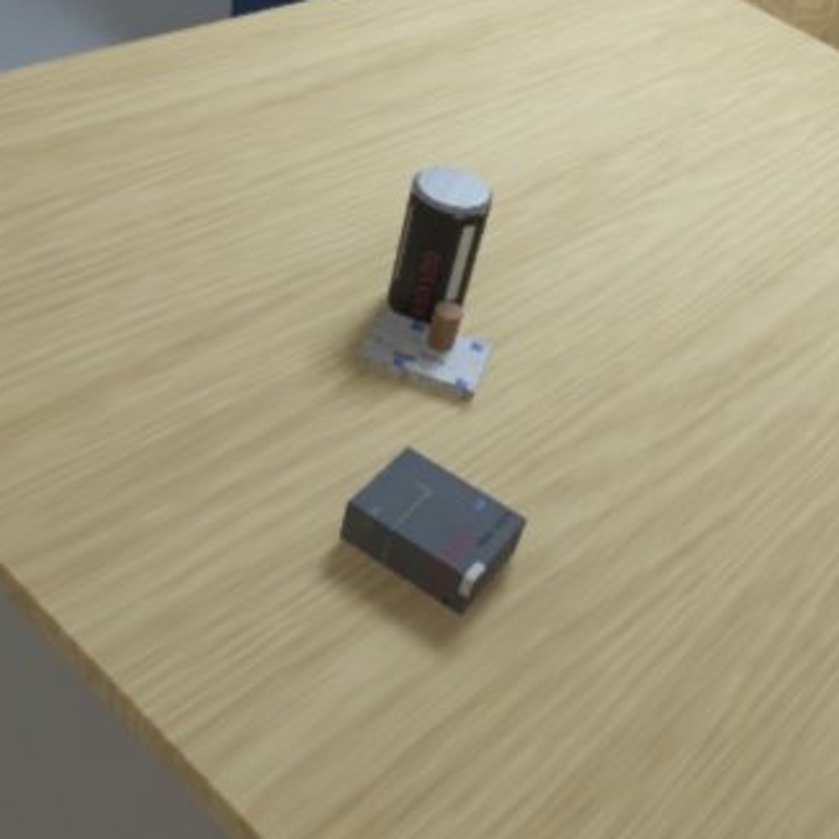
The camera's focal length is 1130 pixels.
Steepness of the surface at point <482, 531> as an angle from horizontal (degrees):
0
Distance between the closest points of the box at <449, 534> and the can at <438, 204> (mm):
183
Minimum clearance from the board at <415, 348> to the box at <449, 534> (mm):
110
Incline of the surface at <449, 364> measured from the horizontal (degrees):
1
